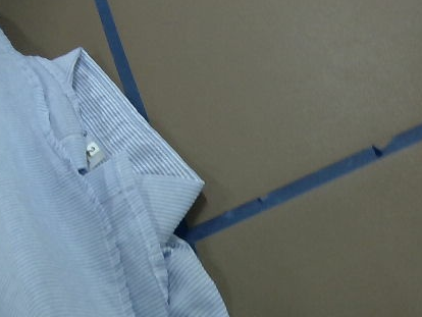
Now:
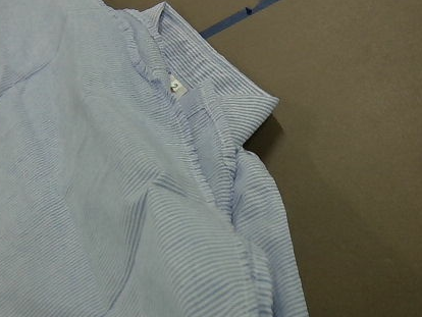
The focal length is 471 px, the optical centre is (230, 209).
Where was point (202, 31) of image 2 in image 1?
[312, 171]
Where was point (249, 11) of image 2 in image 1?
[378, 150]
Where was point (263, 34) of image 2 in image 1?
[406, 190]
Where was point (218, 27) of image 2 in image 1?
[336, 168]
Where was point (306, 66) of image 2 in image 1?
out of view
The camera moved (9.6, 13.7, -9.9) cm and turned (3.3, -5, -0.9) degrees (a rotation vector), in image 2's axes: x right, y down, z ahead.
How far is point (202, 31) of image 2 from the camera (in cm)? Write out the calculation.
In image 1: (312, 171)
Lens distortion: small
With the camera's turn undone = (312, 171) rotated by (-3.3, 5, 0.9) degrees = (355, 199)
Disparity in y = 199 - 31 = 168 px
Pixels from centre = 199 - 209 = -10 px
Depth = (focal length * move down - pixels from centre * move ahead) / disparity = (471 * 13.7 - (-10) * (-9.9)) / 168 = (6452.7 - 99) / 168 = 6353.7 / 168 = 37.8 cm
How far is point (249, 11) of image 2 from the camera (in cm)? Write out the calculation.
In image 1: (378, 150)
Lens distortion: small
With the camera's turn undone = (378, 150) rotated by (-3.3, 5, 0.9) degrees = (424, 179)
Disparity in x = 424 - 249 = 175 px
Pixels from centre = 424 - 230 = 194 px
Depth = (focal length * move right - pixels from centre * move ahead) / disparity = (471 * 9.6 - 194 * (-9.9)) / 175 = (4521.6 - (-1920.6)) / 175 = 6442.2 / 175 = 36.8 cm
